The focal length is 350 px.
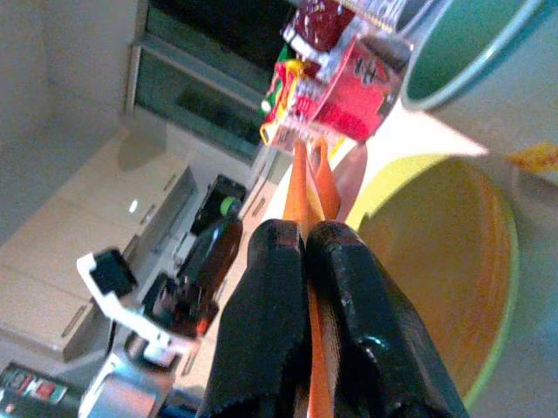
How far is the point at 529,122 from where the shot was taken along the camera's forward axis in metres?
0.121

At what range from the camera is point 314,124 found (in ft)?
1.552

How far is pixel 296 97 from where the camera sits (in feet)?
1.837

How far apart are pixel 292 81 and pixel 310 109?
2.08 inches

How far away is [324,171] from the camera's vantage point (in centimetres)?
40.4

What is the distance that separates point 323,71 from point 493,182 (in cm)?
40.0

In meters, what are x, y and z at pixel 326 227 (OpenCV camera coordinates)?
(0.013, 0.006, 0.091)

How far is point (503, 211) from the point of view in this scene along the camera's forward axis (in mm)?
159

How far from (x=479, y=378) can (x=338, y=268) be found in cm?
9.9

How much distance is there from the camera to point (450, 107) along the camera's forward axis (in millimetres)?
127

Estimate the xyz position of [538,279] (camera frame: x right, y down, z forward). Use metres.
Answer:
(0.102, 0.029, 0.136)

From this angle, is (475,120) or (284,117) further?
(284,117)

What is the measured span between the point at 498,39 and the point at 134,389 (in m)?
0.286

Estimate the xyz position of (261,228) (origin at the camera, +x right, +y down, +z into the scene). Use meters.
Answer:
(-0.004, 0.006, 0.085)

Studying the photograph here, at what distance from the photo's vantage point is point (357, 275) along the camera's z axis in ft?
0.215

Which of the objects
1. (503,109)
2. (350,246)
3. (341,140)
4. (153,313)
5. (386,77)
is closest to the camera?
(350,246)

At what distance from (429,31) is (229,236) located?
6.85 inches

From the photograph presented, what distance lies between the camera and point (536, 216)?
0.498 ft

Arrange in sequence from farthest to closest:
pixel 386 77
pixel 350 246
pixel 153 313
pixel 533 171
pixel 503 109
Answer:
pixel 386 77 > pixel 153 313 > pixel 533 171 > pixel 503 109 > pixel 350 246

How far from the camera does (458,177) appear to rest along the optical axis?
0.200m

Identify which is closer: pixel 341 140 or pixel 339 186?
pixel 339 186

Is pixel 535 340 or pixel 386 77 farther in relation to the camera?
pixel 386 77

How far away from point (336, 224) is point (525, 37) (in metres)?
0.080
